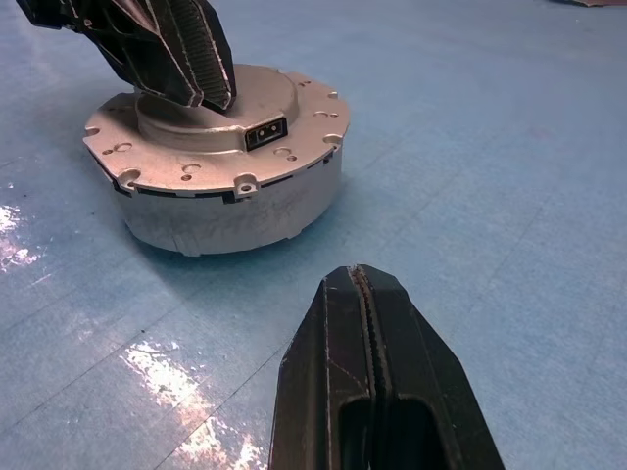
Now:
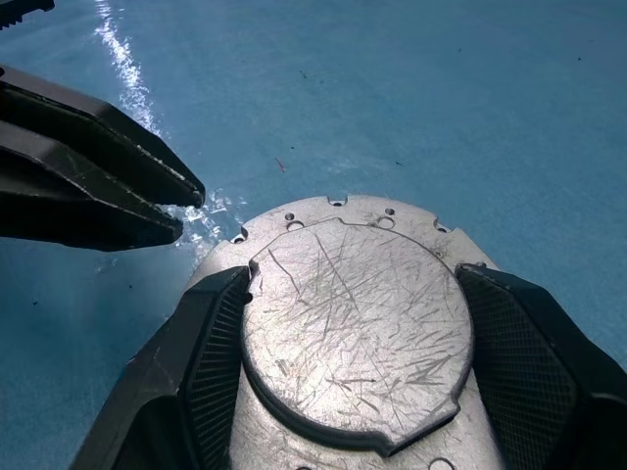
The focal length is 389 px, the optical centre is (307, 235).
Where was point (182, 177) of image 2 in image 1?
moved
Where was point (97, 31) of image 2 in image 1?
out of view
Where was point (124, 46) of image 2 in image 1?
out of view
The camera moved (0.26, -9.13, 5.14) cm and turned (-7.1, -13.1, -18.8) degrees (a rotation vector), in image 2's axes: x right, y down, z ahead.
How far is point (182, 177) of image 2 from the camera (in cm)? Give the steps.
Same point in image 1: it moved, so can't triangulate
Depth ~ 10.6 cm
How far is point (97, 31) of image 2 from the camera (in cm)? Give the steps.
Same point in image 1: out of view, so can't triangulate
Depth ~ 31.6 cm
